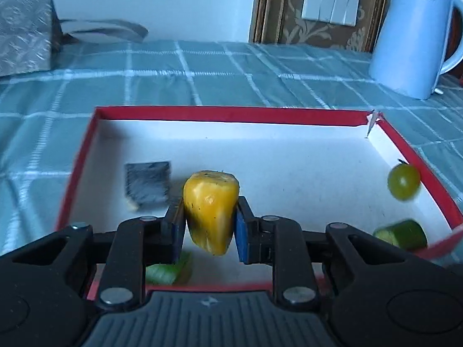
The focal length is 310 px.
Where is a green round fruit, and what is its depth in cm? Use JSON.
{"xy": [403, 178], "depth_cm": 24.9}
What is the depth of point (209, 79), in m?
0.451
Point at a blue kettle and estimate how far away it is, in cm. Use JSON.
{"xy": [407, 63], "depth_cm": 49.6}
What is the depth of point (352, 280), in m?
0.063
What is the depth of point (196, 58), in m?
0.518
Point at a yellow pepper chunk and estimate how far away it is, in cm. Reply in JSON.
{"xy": [211, 194], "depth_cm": 12.6}
